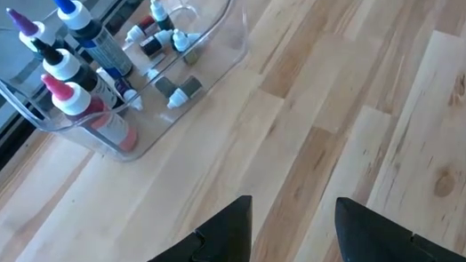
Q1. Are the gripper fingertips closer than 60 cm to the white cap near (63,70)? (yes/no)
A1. yes

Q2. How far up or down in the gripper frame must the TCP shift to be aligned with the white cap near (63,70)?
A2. 4.4 cm up

